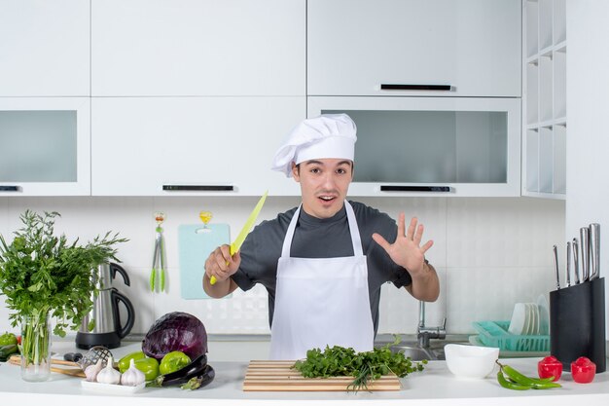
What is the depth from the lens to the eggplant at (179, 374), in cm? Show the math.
Opposite edges: (147, 386), (207, 358)
Physical size across the line of sight ≈ 15.2 cm
Size in pixels = √((207 − 147)² + (386 − 358)²) = 66 px
Focal length ≈ 760 px
Depth = focal length × physical size / size in pixels = 760 × 15.2 / 66 = 175.0 cm
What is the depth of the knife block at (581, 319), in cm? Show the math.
Opposite edges: (596, 277), (597, 373)
Physical size across the line of sight ≈ 24.9 cm
Size in pixels = √((597 − 596)² + (373 − 277)²) = 96 px
Depth = focal length × physical size / size in pixels = 760 × 24.9 / 96 = 197.1 cm
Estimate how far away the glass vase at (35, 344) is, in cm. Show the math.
Opposite edges: (35, 315), (35, 381)
Physical size across the line of sight ≈ 15.7 cm
Size in pixels = 381 − 315 = 66 px
Depth = focal length × physical size / size in pixels = 760 × 15.7 / 66 = 180.8 cm
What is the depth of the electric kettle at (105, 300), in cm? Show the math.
Opposite edges: (116, 263), (85, 349)
Physical size across the line of sight ≈ 36.2 cm
Size in pixels = √((116 − 85)² + (349 − 263)²) = 91 px
Depth = focal length × physical size / size in pixels = 760 × 36.2 / 91 = 302.3 cm
